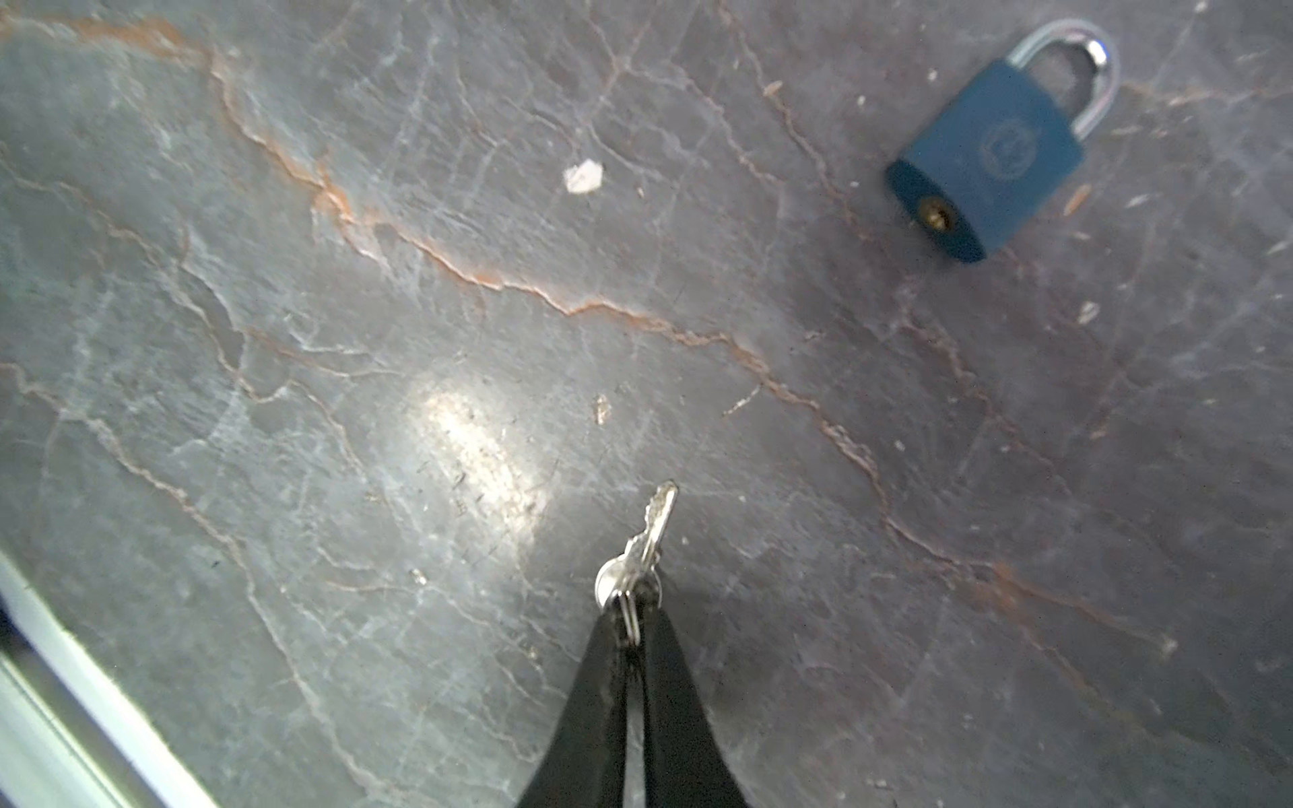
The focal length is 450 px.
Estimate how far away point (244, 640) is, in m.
0.102
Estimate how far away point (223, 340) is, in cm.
10.0
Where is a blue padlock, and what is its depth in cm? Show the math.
Pixel: (980, 170)
Edges: (924, 227), (1108, 38)
Apparent size = √((1108 − 924)² + (227 − 38)²) = 264 px
Actual size ≈ 5.1 cm
Distance from the camera = focal length × actual size / apparent size = 450 × 5.1 / 264 = 8.7 cm
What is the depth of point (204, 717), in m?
0.104
